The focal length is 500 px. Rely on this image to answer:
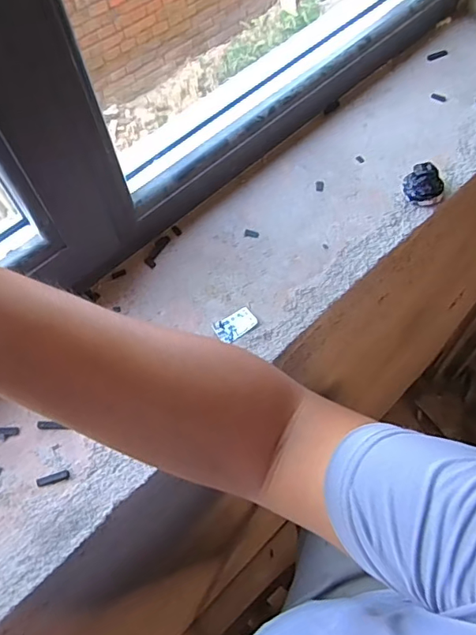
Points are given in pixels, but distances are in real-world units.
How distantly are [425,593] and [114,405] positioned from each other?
19.7cm

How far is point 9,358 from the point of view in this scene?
279 millimetres

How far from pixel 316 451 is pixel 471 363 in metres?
2.432

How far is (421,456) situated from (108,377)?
0.620 ft

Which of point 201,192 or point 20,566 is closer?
point 20,566

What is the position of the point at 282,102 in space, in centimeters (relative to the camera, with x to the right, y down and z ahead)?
(5.9, -28.8, 67.4)

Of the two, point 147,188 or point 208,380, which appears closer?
point 208,380

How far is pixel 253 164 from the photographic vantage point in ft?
2.279

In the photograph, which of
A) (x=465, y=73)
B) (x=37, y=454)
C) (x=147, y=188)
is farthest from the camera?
(x=465, y=73)

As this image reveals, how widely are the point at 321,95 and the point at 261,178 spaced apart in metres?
0.158

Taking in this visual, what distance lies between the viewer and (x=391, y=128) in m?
0.731

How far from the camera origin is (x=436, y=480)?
25.7 cm

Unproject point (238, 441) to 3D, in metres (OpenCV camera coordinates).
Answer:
(0.000, 0.082, 0.327)

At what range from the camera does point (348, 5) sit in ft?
2.885

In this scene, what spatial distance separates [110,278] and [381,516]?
0.463 m

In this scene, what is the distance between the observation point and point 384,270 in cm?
66.8

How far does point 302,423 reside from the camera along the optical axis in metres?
0.333

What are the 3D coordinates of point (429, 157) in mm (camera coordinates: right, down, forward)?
(268, -225, 705)

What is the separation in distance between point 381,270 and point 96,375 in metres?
0.461

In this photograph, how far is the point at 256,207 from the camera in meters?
0.666

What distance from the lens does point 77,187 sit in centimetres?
48.7

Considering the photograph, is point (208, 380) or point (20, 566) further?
point (20, 566)

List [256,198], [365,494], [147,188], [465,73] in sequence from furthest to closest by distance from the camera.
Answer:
[465,73] → [256,198] → [147,188] → [365,494]
